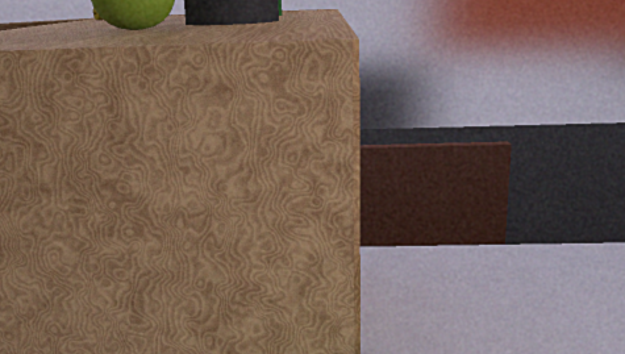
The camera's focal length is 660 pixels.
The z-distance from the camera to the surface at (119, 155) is 32.7cm.
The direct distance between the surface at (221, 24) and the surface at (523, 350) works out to 43.6cm.
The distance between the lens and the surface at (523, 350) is 66.8cm.
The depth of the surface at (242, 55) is 31.3cm.
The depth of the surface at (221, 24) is 50.0cm.
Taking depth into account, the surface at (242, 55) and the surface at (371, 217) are 218.4cm apart.
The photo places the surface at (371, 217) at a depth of 247.1cm.
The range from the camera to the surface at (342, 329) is 35.1cm.
